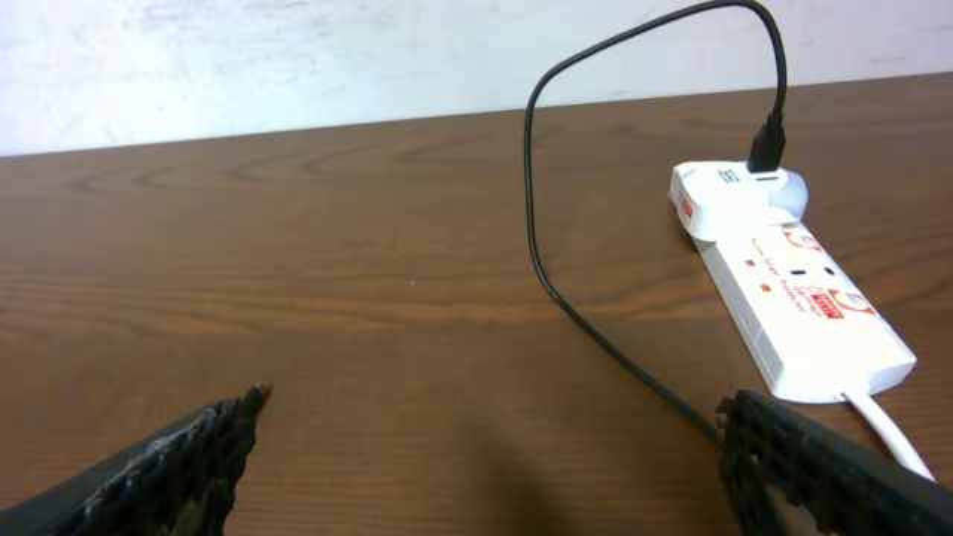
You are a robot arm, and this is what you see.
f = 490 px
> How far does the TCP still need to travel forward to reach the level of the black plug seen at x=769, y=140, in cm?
~22.1 cm
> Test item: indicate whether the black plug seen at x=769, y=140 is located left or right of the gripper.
right
